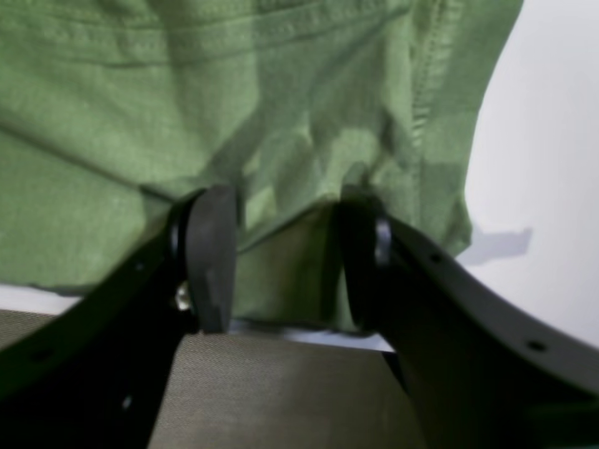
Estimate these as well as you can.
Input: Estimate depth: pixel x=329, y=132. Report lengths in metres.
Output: 0.106m.
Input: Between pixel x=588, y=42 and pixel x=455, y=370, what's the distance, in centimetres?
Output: 12.0cm.
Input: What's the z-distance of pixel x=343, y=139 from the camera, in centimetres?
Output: 10.6cm.
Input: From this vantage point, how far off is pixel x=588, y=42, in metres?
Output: 0.115m.
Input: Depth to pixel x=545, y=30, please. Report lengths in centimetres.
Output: 11.1cm.
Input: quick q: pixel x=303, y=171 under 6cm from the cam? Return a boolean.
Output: False
